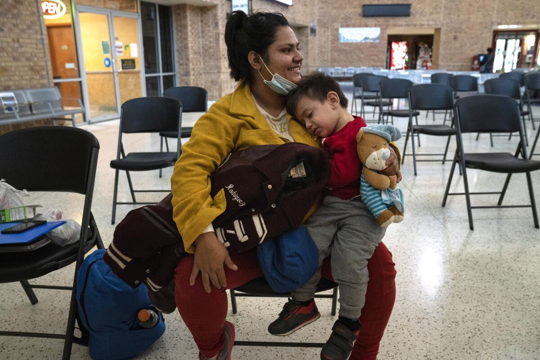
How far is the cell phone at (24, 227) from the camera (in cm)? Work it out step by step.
Opposite edges: (1, 232), (46, 221)
Physical span across the view ~ 17.0 cm
Span in the image = sqrt((46 - 1)**2 + (232 - 221)**2) = 46 px
Focal length ~ 420 px
Depth = focal length * physical span / span in the image = 420 * 17.0 / 46 = 155.2 cm
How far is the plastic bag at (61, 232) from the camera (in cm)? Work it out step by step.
Opposite edges: (50, 208), (72, 244)
Physical span across the view ~ 16.3 cm
Span in the image = sqrt((72 - 50)**2 + (244 - 208)**2) = 42 px
Depth = focal length * physical span / span in the image = 420 * 16.3 / 42 = 163.0 cm
